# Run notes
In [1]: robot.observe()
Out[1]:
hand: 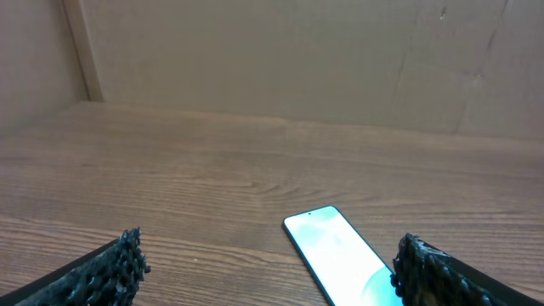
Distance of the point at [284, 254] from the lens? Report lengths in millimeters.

299

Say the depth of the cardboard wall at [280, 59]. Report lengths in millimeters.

565

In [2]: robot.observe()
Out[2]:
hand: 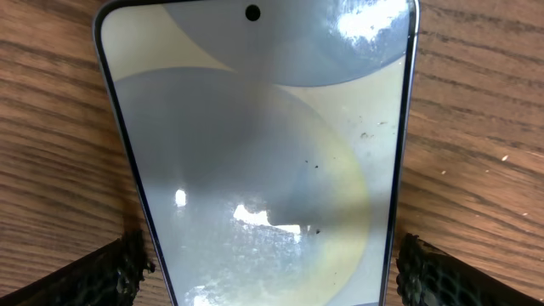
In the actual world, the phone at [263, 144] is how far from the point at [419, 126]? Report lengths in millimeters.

48

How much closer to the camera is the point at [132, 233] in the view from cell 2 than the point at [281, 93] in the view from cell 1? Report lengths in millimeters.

507

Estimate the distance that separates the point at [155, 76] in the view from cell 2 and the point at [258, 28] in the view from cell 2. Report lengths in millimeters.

28

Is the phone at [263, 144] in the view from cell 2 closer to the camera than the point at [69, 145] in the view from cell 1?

Yep

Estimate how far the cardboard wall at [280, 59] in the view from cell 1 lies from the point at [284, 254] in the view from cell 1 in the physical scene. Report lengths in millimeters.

404

